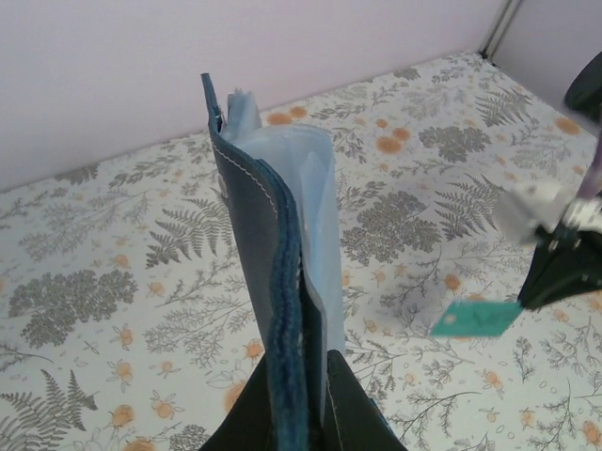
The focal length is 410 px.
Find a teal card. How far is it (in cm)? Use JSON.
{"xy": [473, 318], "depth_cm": 37.8}
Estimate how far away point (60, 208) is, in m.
0.514
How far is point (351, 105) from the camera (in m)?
0.708
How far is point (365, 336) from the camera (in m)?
0.454
